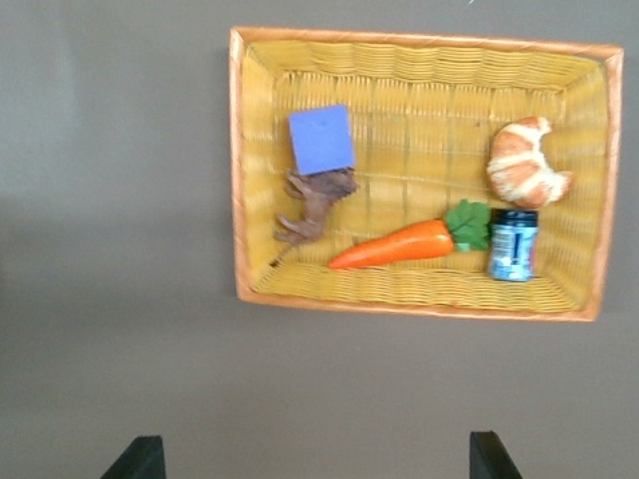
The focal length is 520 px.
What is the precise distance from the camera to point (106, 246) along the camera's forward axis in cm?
63.1

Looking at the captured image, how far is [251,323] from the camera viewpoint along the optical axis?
0.627 metres

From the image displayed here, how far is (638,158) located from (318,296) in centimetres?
39.2

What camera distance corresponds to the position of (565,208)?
1.850 feet

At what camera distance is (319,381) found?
628 millimetres

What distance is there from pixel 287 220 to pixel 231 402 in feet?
0.788

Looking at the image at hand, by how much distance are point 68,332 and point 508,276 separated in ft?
1.728

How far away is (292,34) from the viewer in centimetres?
50.8

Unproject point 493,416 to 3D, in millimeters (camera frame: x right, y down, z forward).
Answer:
(213, 218, 615)

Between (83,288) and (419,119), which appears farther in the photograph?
(83,288)

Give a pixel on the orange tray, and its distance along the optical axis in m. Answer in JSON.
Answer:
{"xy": [426, 307], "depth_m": 0.553}

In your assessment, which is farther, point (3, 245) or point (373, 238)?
point (3, 245)

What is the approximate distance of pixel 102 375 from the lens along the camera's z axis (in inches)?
25.71

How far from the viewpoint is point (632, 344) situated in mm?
589

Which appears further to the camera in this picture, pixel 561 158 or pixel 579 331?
pixel 579 331

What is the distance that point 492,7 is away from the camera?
21.85 inches

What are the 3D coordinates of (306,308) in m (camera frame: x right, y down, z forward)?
(-0.015, 0.083, 0.620)

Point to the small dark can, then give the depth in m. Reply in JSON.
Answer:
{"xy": [512, 245], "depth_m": 0.549}

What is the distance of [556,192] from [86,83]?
537 mm
